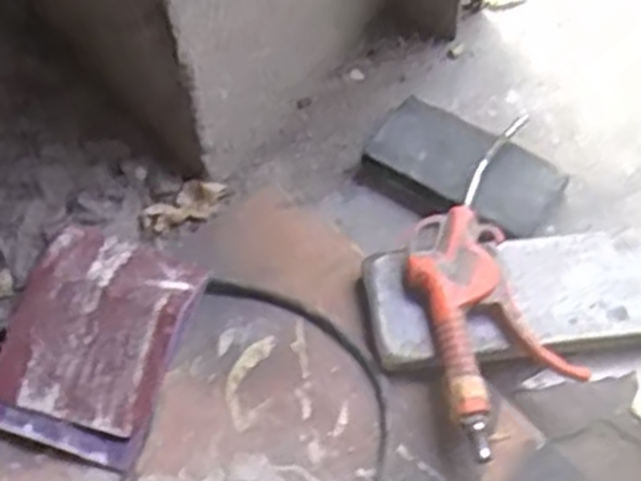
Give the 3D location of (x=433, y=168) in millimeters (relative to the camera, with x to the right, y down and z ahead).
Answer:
(79, -51, 648)

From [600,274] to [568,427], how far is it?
103 mm

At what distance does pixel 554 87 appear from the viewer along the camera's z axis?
2.389 feet

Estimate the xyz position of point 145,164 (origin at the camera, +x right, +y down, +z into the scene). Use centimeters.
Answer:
(-12.4, -5.4, 65.3)

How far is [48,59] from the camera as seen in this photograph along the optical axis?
634mm

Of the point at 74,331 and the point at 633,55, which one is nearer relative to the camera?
the point at 74,331

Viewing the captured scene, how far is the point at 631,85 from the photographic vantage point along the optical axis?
28.99 inches

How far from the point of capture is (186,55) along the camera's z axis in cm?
56.1

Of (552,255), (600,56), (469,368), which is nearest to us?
(469,368)

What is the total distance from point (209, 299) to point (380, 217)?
13.2cm

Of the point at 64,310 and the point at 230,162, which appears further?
the point at 230,162

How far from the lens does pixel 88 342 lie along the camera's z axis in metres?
0.574

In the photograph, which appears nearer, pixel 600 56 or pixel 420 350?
pixel 420 350

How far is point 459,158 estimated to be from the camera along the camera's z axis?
645 mm

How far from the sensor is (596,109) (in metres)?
0.719

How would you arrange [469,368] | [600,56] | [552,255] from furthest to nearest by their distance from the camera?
[600,56] → [552,255] → [469,368]

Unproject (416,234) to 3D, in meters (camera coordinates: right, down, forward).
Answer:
(0.063, -0.004, 0.605)

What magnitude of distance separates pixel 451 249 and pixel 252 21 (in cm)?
19.7

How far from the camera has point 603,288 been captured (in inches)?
23.42

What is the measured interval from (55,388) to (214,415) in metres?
0.099

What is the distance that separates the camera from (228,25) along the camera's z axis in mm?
590

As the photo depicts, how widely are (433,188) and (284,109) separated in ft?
0.398

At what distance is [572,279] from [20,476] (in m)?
0.366
